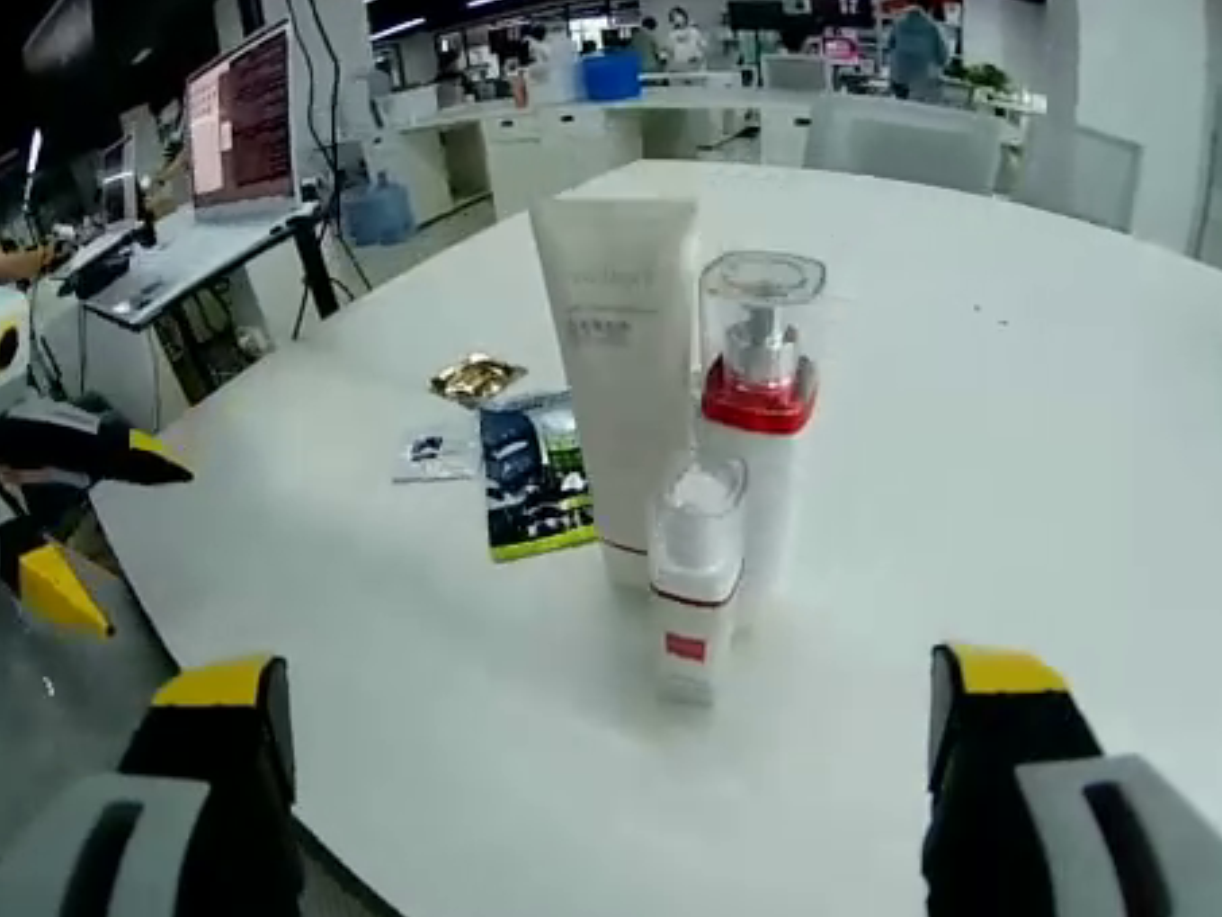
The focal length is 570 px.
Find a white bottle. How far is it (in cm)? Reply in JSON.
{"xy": [697, 513], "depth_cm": 15.6}
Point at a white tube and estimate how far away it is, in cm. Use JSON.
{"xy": [619, 257], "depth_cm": 18.4}
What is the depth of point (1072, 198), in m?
1.218
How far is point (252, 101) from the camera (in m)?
0.525
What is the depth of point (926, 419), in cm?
35.3
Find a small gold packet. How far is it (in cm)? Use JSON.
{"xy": [473, 378], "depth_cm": 46.1}
